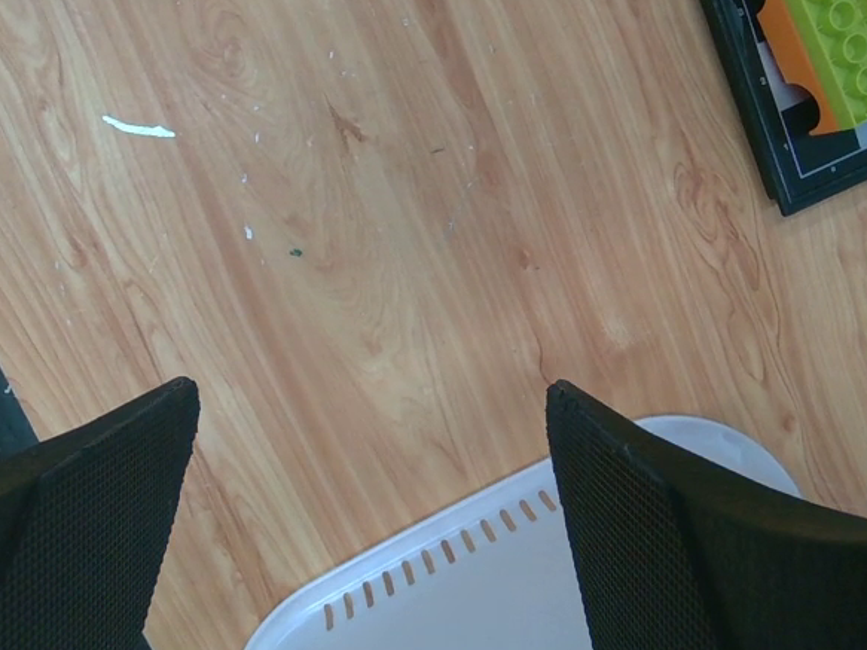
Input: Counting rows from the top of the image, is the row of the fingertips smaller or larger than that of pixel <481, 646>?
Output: The row number is smaller for the fingertips.
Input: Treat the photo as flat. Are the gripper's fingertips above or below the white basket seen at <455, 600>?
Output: The gripper's fingertips appear above the white basket seen at <455, 600> in the photo.
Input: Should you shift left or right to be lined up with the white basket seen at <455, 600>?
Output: Looks like right.
